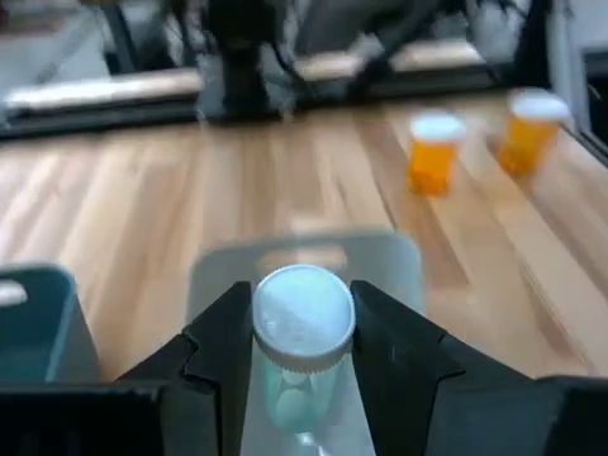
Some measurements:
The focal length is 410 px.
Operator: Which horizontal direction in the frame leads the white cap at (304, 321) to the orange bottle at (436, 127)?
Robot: right
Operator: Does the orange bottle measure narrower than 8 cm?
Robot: yes
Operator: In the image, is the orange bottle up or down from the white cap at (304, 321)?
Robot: up
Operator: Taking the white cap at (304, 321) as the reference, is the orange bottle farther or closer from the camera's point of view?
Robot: farther
